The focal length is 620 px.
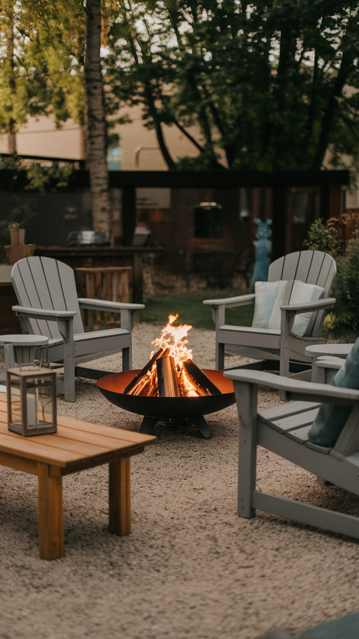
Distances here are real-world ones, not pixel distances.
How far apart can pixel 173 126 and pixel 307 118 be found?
2.78 metres

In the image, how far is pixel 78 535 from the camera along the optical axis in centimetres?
232

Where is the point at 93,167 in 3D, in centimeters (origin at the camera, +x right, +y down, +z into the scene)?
(-122, -218, 879)

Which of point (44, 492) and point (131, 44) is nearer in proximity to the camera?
point (44, 492)

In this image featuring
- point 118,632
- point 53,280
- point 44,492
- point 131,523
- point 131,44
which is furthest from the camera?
point 131,44

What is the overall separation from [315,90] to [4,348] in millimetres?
9075

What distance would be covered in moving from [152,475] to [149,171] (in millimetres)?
9020

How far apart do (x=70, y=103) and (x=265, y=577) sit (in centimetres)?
1036

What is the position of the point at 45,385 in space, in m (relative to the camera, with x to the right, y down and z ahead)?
(-0.49, 0.24, 2.25)

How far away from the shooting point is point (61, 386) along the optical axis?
439cm

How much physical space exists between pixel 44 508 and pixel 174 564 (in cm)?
48

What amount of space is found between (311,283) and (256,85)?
293 inches

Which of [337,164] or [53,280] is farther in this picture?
[337,164]

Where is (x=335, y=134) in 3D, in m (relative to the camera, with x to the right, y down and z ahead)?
(3.00, -3.55, 11.80)

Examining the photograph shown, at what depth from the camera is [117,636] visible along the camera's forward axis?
5.52 feet

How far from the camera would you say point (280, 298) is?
15.7 feet

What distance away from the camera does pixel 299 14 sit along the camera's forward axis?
9133 millimetres

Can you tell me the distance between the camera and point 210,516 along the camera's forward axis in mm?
2490

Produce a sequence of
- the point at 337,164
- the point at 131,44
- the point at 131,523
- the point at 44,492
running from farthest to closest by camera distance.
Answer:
1. the point at 337,164
2. the point at 131,44
3. the point at 131,523
4. the point at 44,492

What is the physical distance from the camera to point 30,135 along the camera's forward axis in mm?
16641

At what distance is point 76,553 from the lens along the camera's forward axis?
85.5 inches

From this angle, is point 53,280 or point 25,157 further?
point 25,157

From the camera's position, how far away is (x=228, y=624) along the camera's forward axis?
1.74 m
